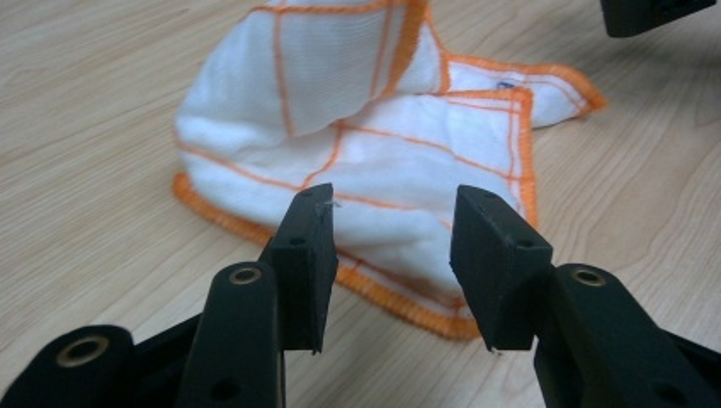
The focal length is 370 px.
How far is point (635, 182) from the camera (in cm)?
17.5
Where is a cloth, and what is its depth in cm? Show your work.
Position in the image: (374, 145)
Edge pixels: (213, 54), (536, 218)
Size in pixels = √((536 - 213)² + (218 - 54)²) = 362 px
True size ≈ 14.2 cm
Depth = focal length · true size / size in pixels = 370 · 14.2 / 362 = 14.5 cm
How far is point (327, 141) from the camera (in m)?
0.15
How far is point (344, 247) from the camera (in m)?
0.14
